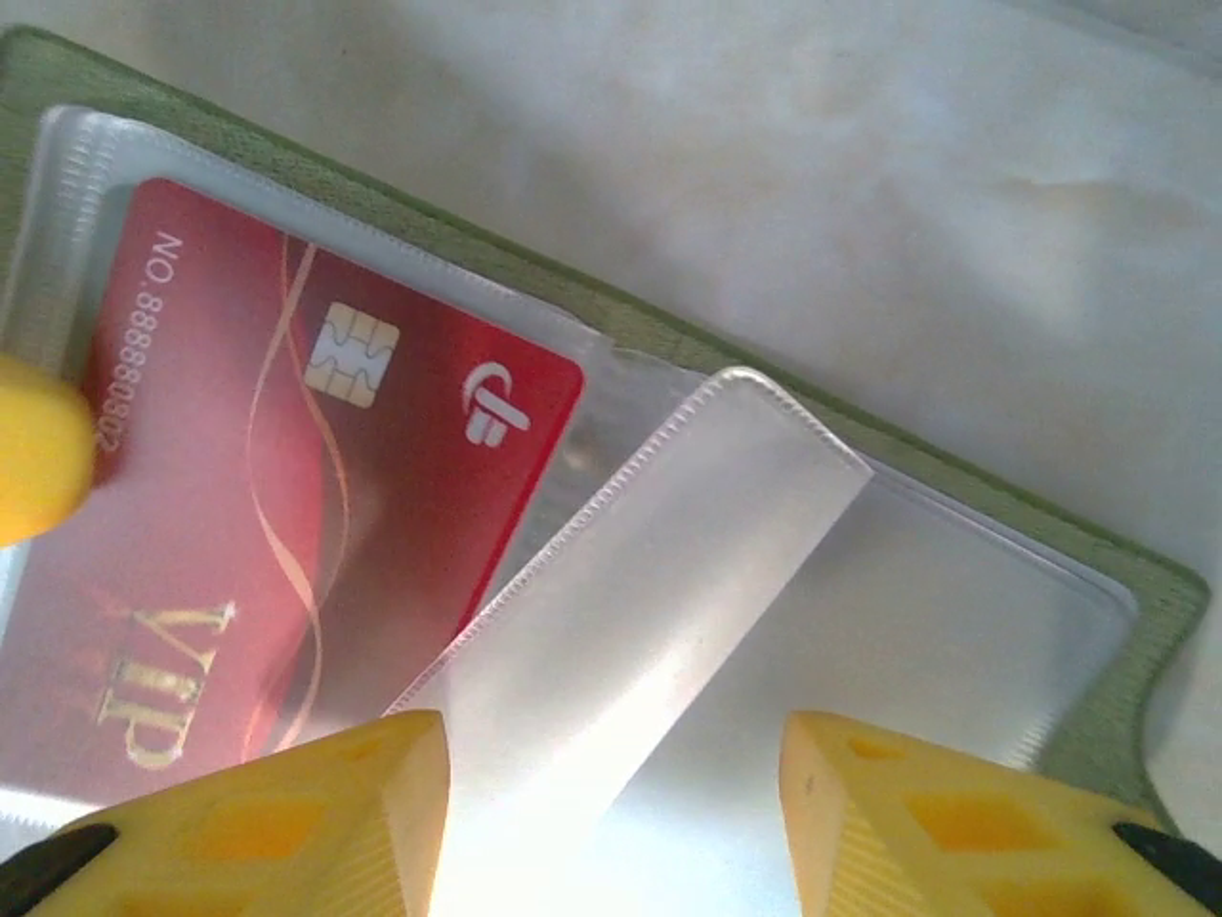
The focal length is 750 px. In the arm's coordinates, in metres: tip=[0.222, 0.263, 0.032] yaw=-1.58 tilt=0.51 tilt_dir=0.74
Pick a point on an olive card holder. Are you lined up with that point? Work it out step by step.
Olive card holder: pixel (1142, 608)
Where the gripper would land: (655, 702)
Gap right in the picture ≈ 0.062 m
Gap up in the picture ≈ 0.017 m
Picture right, in the arm's axes = (cos(yaw), sin(yaw)) = (cos(-1.58), sin(-1.58)) = (-0.009, -1.000)
Picture up, in the arm's axes = (-sin(yaw), cos(yaw)) = (1.000, -0.009)
Move = gap right × picture right + gap up × picture up = 0.062 × (-0.009, -1.000) + 0.017 × (1.000, -0.009) = (0.016, -0.062) m
Goal = tip + move = (0.222, 0.263) + (0.016, -0.062) = (0.238, 0.201) m
Distance to move = √(0.016² + (-0.062)²) = 0.064 m
Lined up (within 0.02 m)? 0.064 ≥ 0.02, so no
